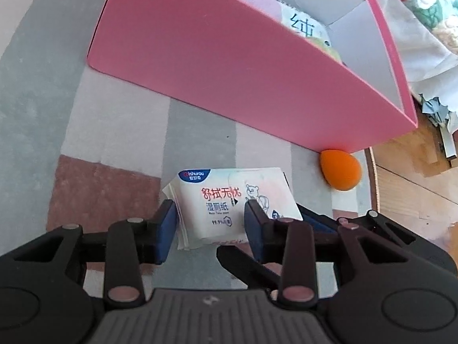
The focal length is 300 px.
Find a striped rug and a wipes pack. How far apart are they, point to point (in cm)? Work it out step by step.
Striped rug: pixel (10, 141), depth ≈ 15.5 cm
Wipes pack: pixel (209, 199), depth ≈ 15.1 cm
Offset across the image ≈ 12.7 cm
Depth offset = 15.5 − 15.1 = 0.4 cm
Total distance = √(offset across the image² + depth offset²) = √(12.7² + 0.4²) = 12.7 cm
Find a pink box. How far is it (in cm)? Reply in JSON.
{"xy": [169, 33], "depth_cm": 16.5}
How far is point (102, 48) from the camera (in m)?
0.181
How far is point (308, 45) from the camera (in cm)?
16.2
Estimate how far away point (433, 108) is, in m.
0.574
